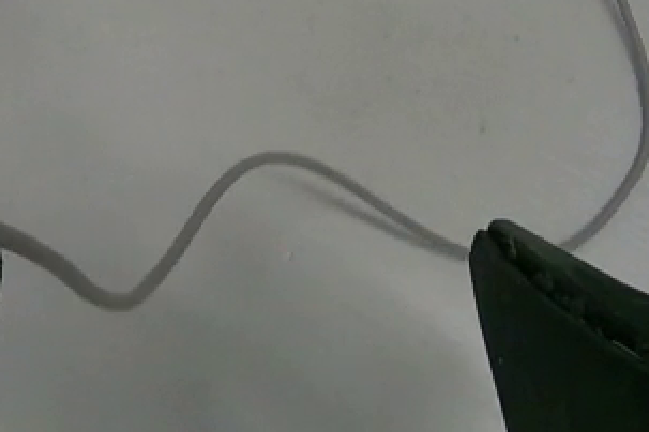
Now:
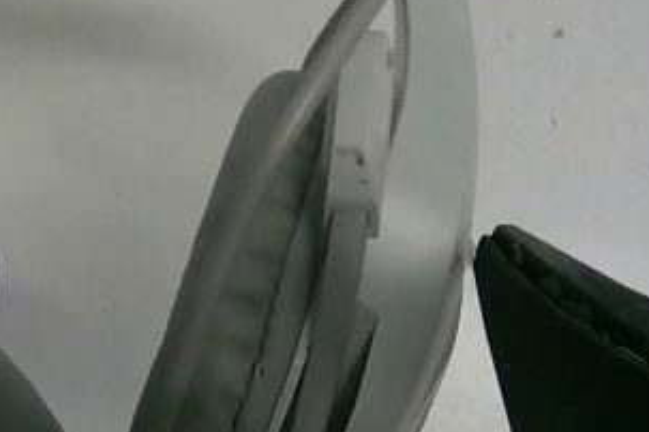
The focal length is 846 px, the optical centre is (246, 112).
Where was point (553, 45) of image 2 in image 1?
out of view
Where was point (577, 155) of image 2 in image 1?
[308, 11]
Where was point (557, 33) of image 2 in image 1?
out of view
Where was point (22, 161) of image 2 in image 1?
out of view
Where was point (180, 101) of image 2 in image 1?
out of view
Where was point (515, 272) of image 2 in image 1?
on the gripper
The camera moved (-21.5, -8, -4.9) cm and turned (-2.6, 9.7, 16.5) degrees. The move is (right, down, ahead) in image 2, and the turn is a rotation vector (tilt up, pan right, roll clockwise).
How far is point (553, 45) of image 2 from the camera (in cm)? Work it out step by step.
In image 1: out of view, so can't triangulate
Estimated depth ≈ 43.2 cm
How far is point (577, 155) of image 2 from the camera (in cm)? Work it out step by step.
In image 1: (308, 11)
Lens distortion: small
With the camera's turn undone = (308, 11) rotated by (2.6, -9.7, -16.5) degrees = (129, -21)
Parallax in x = 129 - 577 = -448 px
Pixels from centre = 129 - 246 = -117 px
Depth = (focal length × move right - pixels from centre × move ahead) / parallax = (846 × (-21.5) - (-117) × (-4.9)) / (-448) = (-18189 - 573.3) / (-448) = -18762.3 / (-448) = 41.9 cm
